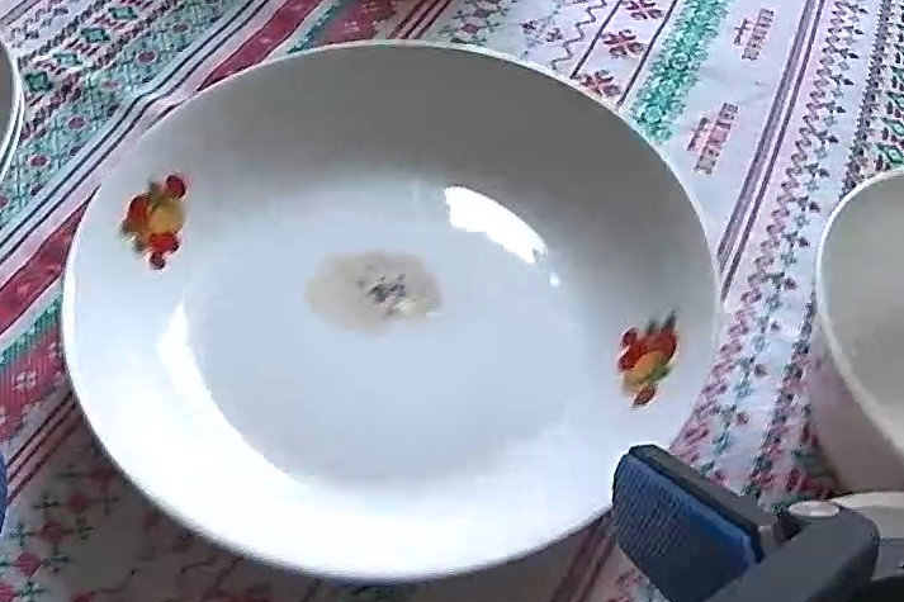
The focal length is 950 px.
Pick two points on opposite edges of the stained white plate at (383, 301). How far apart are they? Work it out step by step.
Real span ≈ 17.7 cm
Edges: (62, 311), (716, 311)
Span in pixels = 716 - 62 = 654 px
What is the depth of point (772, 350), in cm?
26.1
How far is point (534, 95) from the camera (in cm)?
29.9
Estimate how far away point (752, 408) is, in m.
0.25
